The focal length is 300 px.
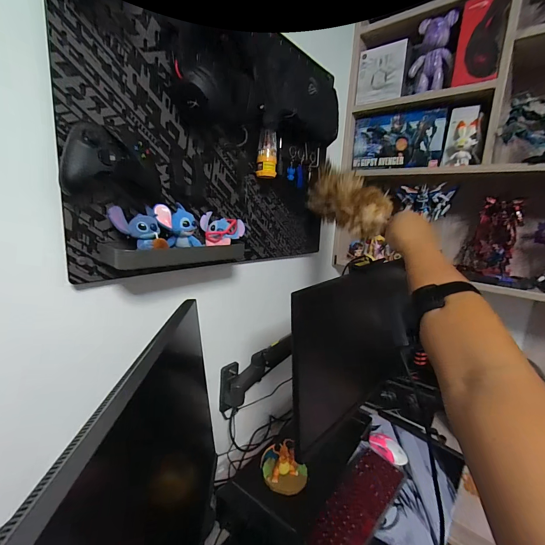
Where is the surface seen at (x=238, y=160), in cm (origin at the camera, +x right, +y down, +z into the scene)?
(-8.2, -26.8, 70.7)

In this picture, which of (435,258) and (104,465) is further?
(104,465)

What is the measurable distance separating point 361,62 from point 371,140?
26.1 cm

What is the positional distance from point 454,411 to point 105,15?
2.290 ft

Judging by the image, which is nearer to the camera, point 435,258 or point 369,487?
point 435,258

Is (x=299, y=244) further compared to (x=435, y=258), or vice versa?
(x=299, y=244)

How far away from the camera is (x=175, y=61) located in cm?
49.3

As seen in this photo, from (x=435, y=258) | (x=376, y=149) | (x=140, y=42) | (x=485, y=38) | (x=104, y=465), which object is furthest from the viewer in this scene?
(x=376, y=149)

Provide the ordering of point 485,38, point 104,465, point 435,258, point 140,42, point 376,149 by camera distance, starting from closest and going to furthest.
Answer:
1. point 435,258
2. point 140,42
3. point 104,465
4. point 485,38
5. point 376,149

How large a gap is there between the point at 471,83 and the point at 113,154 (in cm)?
96.4

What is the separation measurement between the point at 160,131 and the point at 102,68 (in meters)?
0.119

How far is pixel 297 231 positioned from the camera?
941mm

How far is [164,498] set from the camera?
2.097 feet

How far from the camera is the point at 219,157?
26.40 inches

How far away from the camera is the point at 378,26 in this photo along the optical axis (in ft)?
3.194

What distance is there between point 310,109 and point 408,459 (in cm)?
106.9

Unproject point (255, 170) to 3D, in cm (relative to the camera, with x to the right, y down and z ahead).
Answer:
(-4.2, -25.7, 74.5)

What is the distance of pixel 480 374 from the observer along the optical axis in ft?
0.891

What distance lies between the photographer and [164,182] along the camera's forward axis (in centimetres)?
57.5

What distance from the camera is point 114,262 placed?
0.464 m

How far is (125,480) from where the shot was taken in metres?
0.620

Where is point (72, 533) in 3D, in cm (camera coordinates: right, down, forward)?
(-36.2, 47.3, 53.7)

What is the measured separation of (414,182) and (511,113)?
297 mm
